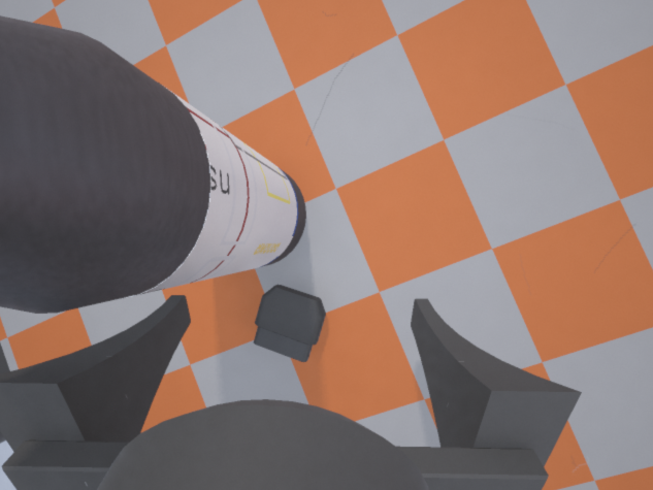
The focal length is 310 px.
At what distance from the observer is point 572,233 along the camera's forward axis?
0.130 m

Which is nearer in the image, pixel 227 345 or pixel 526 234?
pixel 526 234

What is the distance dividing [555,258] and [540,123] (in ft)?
0.189

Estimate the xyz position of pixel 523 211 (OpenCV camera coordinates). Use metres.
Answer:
(0.084, -0.014, 0.133)

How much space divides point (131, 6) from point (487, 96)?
186 millimetres

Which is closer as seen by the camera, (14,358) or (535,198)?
(535,198)

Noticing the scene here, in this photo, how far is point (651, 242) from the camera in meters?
0.125

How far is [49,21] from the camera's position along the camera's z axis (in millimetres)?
172

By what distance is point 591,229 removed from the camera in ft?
0.422

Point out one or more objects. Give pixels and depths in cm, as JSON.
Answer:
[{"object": "plug", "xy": [289, 322], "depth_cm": 14.0}, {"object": "bottle", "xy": [119, 181], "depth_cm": 4.6}]

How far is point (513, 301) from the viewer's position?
13.4 cm

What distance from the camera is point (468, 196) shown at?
136 mm

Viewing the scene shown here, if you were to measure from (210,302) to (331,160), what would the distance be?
0.307ft

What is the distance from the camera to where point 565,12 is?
0.129 metres

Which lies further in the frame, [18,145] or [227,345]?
[227,345]

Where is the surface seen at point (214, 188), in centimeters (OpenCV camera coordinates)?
(-2.4, -1.2, 6.6)

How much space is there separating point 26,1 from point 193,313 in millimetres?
200

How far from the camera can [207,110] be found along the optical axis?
6.18 inches
